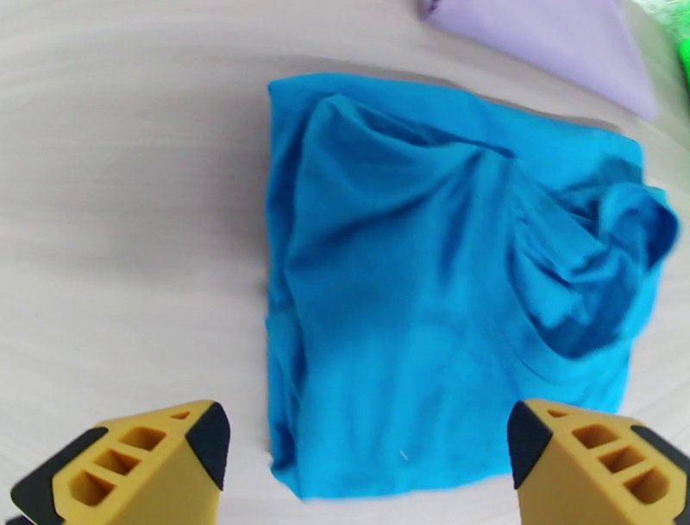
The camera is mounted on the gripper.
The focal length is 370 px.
- depth of the spot at (357, 15): 6.4 inches
- the spot at (319, 444) range from camera: 5.3 inches
- farther from camera (the spot at (468, 146) vs the spot at (132, 162)): The spot at (468, 146)
- distance from camera to the spot at (331, 193): 5.3 inches
- the spot at (355, 192) depth estimate: 5.4 inches
- the spot at (511, 168) distance from viewpoint: 6.7 inches
